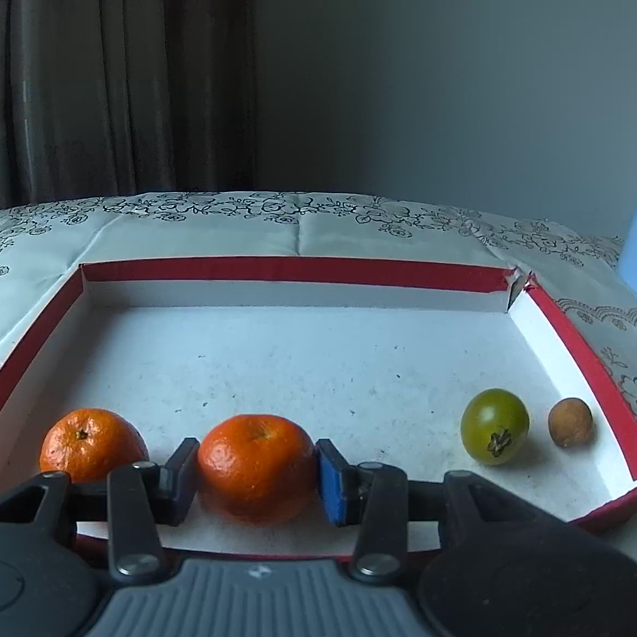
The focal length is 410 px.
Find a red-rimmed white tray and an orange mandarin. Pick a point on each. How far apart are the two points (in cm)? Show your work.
Red-rimmed white tray: pixel (293, 272), depth ≈ 26.1 cm
Orange mandarin: pixel (257, 467), depth ≈ 12.4 cm
Gap in the image plane ≈ 8.9 cm
Depth gap = 26.1 − 12.4 = 13.7 cm
Total distance = √(gap in the image plane² + depth gap²) = √(8.9² + 13.7²) = 16.3 cm
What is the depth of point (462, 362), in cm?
22.5
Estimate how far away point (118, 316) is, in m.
0.262
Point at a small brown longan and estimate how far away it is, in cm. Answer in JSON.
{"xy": [571, 421], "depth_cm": 15.9}
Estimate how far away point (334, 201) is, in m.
0.461
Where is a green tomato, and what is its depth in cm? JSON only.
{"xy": [494, 426], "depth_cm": 15.3}
